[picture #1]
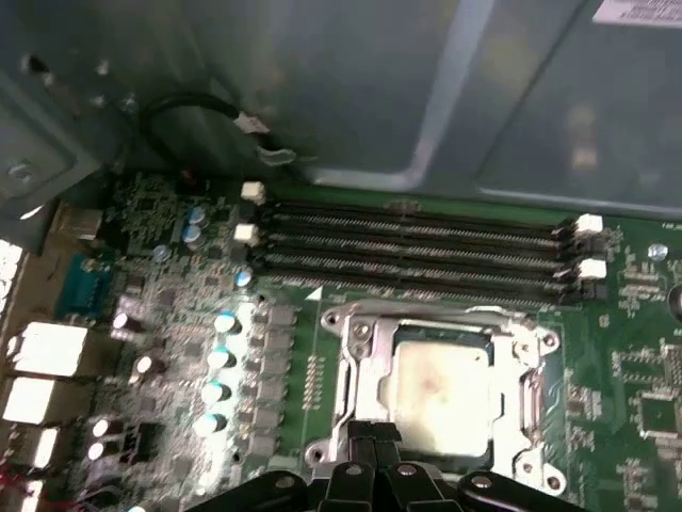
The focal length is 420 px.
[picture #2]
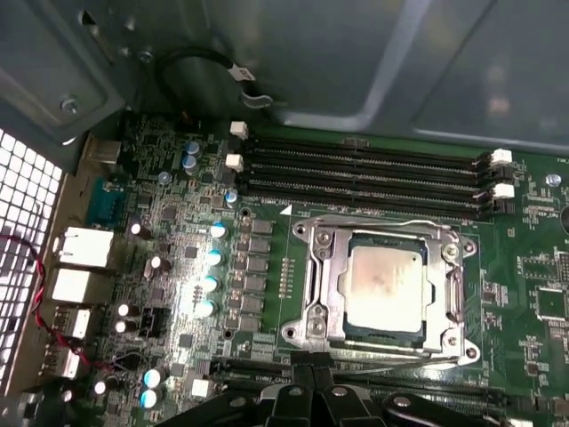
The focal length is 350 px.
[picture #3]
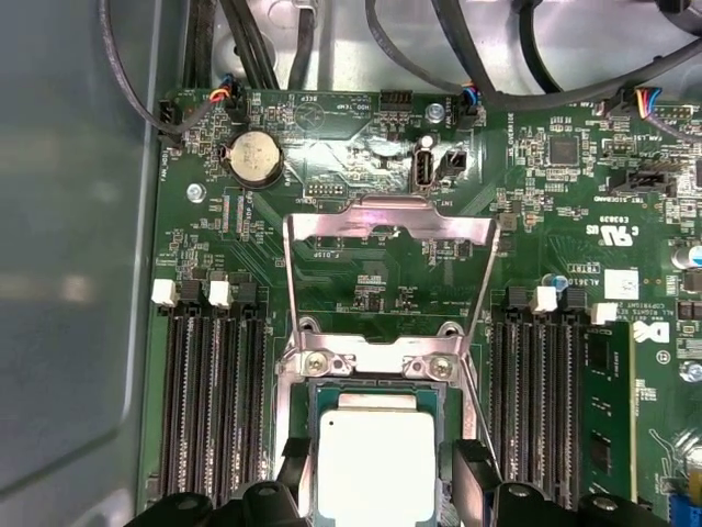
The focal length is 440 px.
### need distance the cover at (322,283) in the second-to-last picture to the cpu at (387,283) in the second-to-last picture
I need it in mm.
About 34 mm.

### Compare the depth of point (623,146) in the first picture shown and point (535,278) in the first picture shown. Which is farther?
Point (535,278) in the first picture shown.

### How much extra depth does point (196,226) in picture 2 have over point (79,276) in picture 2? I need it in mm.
About 36 mm.

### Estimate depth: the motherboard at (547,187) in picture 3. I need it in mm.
About 172 mm.

